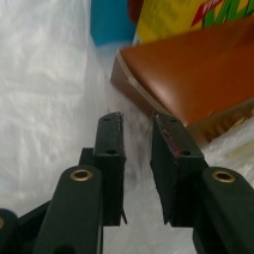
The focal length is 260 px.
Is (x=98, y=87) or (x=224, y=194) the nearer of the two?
(x=224, y=194)

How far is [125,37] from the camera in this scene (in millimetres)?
198

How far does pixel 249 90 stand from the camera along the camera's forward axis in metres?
0.11

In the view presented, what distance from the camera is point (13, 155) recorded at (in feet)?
0.41

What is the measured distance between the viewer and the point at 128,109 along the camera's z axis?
0.360 feet

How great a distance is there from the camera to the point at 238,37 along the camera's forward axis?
14.2cm

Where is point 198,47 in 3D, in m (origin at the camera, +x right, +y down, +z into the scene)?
(0.031, -0.035, 0.116)

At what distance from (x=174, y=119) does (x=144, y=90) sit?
0.63 inches

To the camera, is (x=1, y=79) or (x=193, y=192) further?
(x=1, y=79)

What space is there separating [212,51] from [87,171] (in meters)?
0.08

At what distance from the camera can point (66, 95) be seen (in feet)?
0.53

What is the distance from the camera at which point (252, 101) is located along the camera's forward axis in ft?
0.36

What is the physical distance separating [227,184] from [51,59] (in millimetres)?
145

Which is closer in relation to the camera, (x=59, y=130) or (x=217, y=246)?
(x=217, y=246)

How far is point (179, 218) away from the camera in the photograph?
0.08m

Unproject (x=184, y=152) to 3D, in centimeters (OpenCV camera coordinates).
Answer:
(1.7, 0.7, 7.7)

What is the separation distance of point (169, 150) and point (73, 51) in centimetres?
13.0

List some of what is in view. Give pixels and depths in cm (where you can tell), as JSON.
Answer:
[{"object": "brown box", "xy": [243, 55], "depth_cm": 13.4}, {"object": "clear plastic bag", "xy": [15, 126]}]
